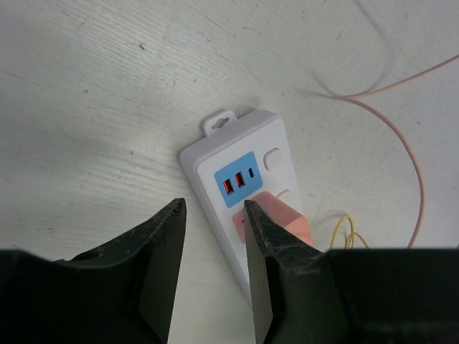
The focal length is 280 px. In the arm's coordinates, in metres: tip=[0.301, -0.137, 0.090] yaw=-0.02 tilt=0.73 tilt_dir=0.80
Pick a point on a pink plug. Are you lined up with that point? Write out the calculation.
Pink plug: pixel (283, 218)
Going straight down, the gripper lands at: (165, 166)
Error right in the image ~ 0.057 m
Error up in the image ~ -0.028 m
Image right, in the arm's axes = (cos(yaw), sin(yaw)) = (cos(-0.02), sin(-0.02)) = (1.000, -0.020)
Image up, in the arm's axes = (-sin(yaw), cos(yaw)) = (0.020, 1.000)
Move = error right * image right + error up * image up = 0.057 * (1.000, -0.020) + (-0.028) * (0.020, 1.000) = (0.056, -0.029) m
New position = tip + move = (0.301, -0.137) + (0.056, -0.029) = (0.357, -0.166) m
Distance to move = sqrt(0.056**2 + (-0.029)**2) = 0.063 m
Lined up (within 0.02 m)? 0.063 >= 0.02, so no
